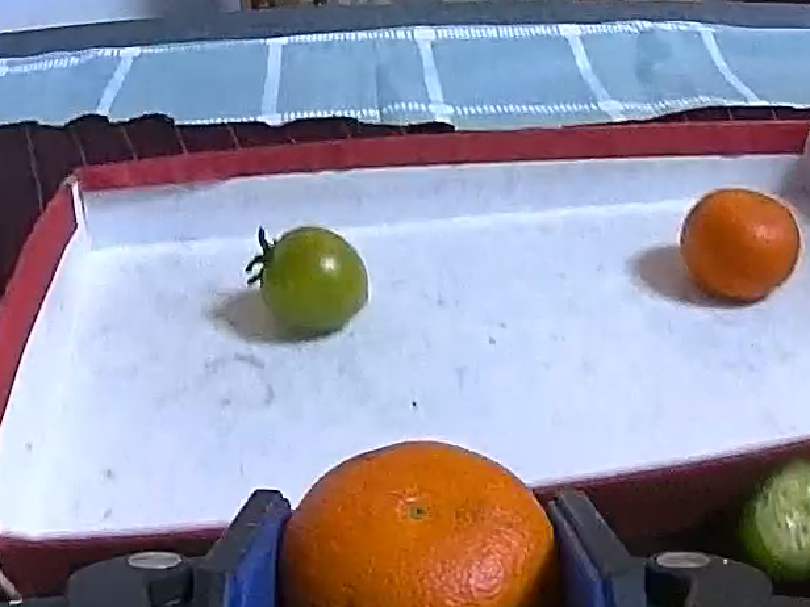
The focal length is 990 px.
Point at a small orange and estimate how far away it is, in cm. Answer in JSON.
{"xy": [739, 246], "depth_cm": 32.6}
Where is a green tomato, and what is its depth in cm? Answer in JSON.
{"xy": [312, 281], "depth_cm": 31.0}
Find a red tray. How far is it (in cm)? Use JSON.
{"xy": [7, 377], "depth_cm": 26.2}
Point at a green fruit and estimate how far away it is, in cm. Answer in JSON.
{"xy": [801, 522], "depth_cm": 21.7}
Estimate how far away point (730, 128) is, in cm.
40.1
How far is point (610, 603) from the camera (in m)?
0.106
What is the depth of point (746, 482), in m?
0.231
